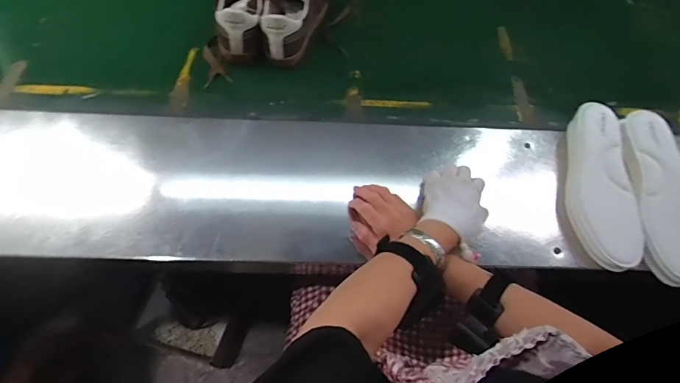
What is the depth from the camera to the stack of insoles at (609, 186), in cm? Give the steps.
Edge pixels: (580, 105), (616, 271)
Physical size across the view ~ 24.4 cm
Apparent size = sqrt((616 - 580)**2 + (271 - 105)**2) = 170 px
Focal length ~ 410 px
Distance = focal length * physical size / apparent size = 410 * 24.4 / 170 = 58.8 cm
